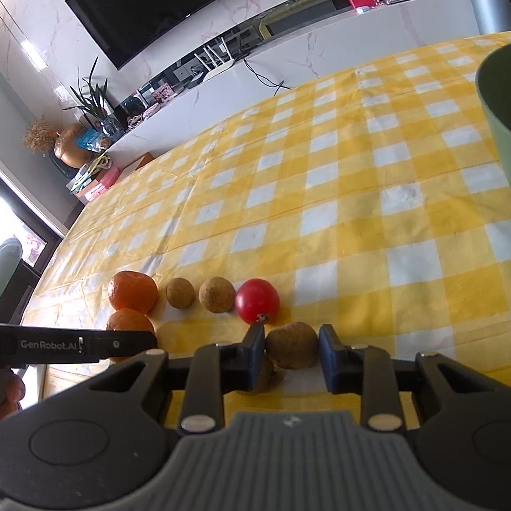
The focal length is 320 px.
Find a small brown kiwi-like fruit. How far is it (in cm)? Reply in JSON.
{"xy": [291, 344], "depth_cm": 13.5}
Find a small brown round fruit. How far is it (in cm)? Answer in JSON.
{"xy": [181, 293], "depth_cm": 23.7}
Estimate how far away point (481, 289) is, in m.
0.146
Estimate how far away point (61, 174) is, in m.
2.222
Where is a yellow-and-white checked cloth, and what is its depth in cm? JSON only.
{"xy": [362, 191], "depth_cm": 23.4}
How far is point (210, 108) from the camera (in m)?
1.637
